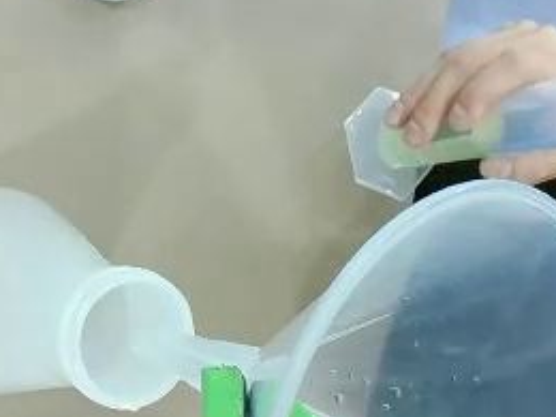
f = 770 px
Q1. Can you tell how far the frosted conical flask near column 5, row 294 is from the camera (cm)? Digits only.
A1. 28.5

Q2. how far away is the shallow pale yellow-green solution near column 433, row 150 from the camera in this shot
Measure in cm. Digits only.
A2. 42.1

Q3. Which one is farther, camera-wise: the surface at column 75, row 289 or the surface at column 343, row 16?
A3. surface at column 343, row 16

Q4. How far off is the surface at column 253, row 5 from whoever took this picture (cm)? Digits only.
A4. 48.5

Q5. Tell me the distance between the camera and the surface at column 294, row 75. Measure in cm. Digits only.
A5. 50.5

Q6. Not the pixel distance, the real one: how far is the frosted conical flask near column 5, row 294 from the shallow pale yellow-green solution near column 433, row 150 (cm)? Digits only.
A6. 24.2

Q7. From the camera, how far is the surface at column 353, row 39 (cm)? Digits only.
A7. 53.9

